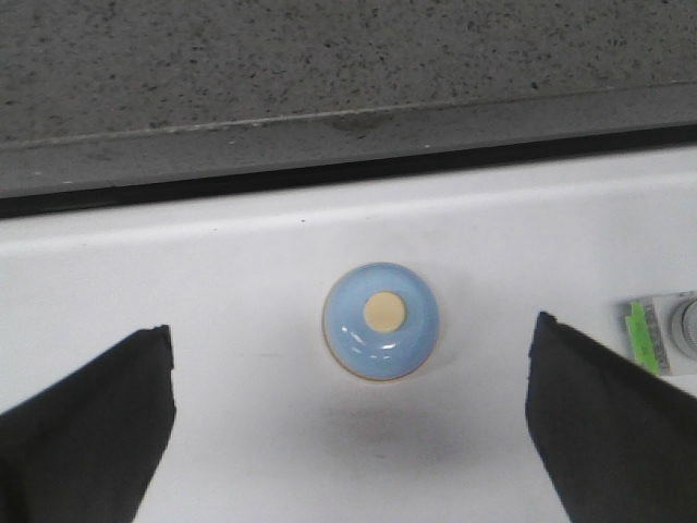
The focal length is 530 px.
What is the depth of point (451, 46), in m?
0.230
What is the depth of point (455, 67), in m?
0.228
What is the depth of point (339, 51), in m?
0.230
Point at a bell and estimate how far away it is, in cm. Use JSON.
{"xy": [381, 320], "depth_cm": 25.4}
